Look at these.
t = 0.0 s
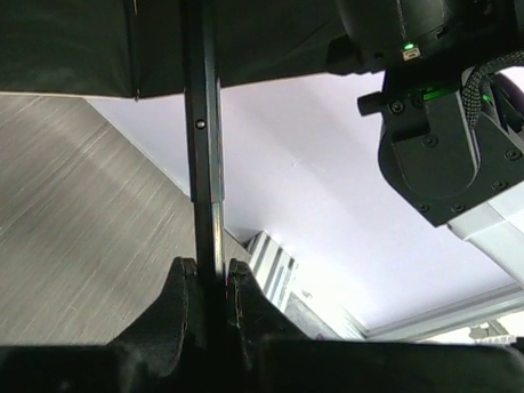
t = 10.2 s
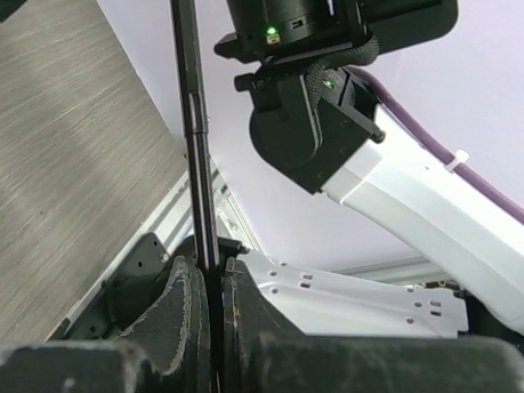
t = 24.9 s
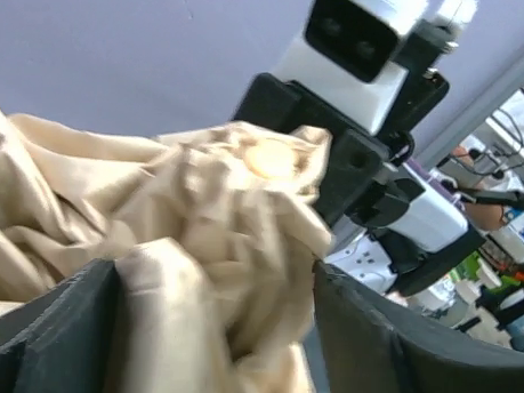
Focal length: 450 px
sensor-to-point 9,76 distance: 25 inches
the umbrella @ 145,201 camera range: 5 inches
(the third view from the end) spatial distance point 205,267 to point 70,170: 19 inches
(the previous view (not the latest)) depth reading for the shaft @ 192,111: 5 inches
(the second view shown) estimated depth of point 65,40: 20 inches
